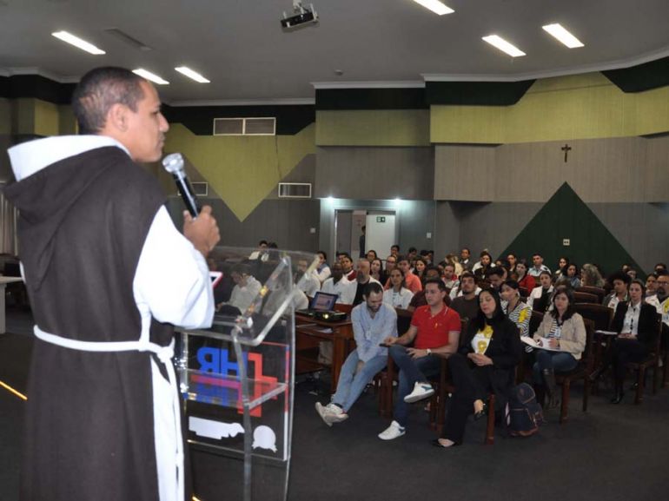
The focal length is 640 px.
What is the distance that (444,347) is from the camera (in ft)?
18.1

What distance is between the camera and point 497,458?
472 cm

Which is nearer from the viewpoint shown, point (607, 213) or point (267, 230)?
point (607, 213)

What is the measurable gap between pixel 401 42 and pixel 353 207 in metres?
4.93

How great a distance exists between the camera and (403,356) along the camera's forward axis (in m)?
5.48

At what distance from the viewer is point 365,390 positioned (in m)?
6.61

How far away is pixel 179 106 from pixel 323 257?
8.95 m

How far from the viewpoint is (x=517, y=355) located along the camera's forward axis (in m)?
5.21

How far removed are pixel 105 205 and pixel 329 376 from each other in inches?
239

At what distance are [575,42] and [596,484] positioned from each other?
8.64m

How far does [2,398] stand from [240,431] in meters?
4.33

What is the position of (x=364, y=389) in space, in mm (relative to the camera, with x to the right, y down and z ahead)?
(291, 1350, 6168)

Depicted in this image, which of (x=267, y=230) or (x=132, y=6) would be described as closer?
(x=132, y=6)

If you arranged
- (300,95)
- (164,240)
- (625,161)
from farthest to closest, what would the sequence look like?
1. (300,95)
2. (625,161)
3. (164,240)

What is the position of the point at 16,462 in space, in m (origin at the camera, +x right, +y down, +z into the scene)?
(-2.13, 1.42, 4.25)

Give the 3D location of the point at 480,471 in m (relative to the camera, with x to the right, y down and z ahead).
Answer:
(1.02, 1.55, 4.43)

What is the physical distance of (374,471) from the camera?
4.43m

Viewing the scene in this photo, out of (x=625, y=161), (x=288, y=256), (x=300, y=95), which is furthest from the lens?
(x=300, y=95)

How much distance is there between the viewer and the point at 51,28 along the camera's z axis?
1100cm

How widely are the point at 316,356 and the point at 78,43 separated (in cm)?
854

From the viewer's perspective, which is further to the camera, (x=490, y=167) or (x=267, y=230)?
(x=267, y=230)

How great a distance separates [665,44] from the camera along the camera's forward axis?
35.8 ft

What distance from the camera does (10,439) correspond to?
15.4ft
